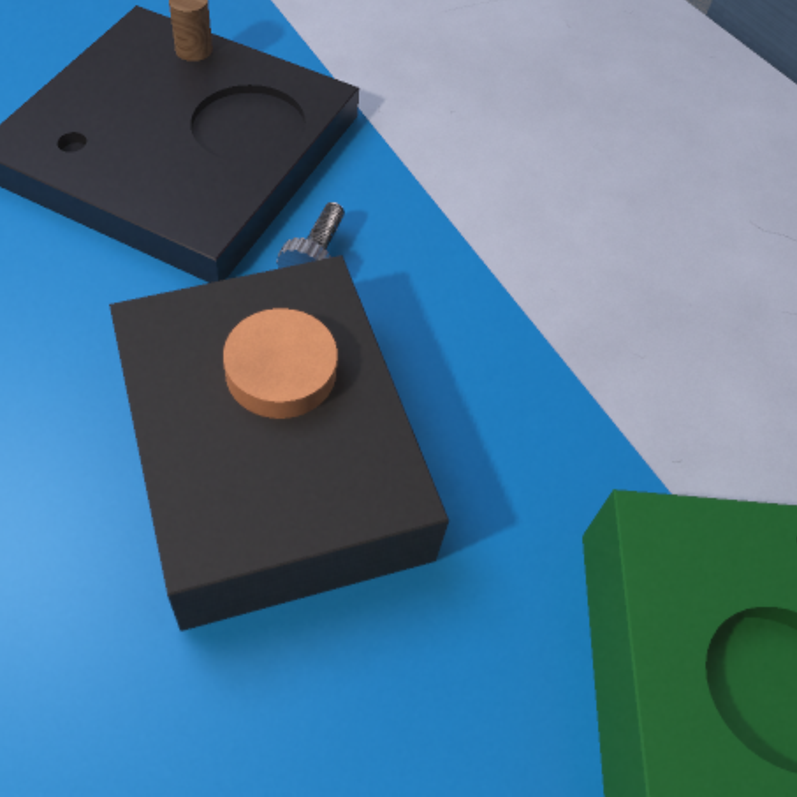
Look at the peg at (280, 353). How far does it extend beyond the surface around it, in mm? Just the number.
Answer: 9
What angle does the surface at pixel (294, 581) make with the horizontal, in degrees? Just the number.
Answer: 90
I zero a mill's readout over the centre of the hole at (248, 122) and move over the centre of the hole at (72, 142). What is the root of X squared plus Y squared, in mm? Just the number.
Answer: 66
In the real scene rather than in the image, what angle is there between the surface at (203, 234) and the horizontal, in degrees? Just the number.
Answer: 0
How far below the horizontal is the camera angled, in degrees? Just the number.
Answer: 57
